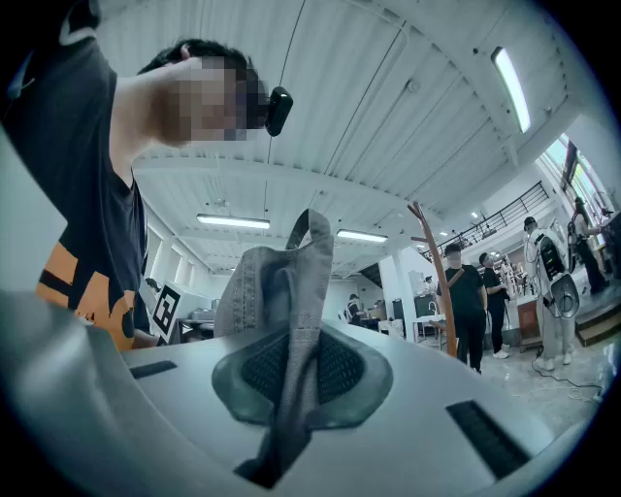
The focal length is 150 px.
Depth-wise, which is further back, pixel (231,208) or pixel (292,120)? pixel (231,208)
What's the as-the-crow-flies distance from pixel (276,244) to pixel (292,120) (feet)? 8.4ft
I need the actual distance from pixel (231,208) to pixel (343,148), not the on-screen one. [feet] 6.6ft
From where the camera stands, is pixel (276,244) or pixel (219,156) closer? pixel (219,156)
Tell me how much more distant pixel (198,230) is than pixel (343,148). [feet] 4.5ft
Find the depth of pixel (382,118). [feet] 3.7ft
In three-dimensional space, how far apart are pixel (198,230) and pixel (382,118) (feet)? 12.6ft
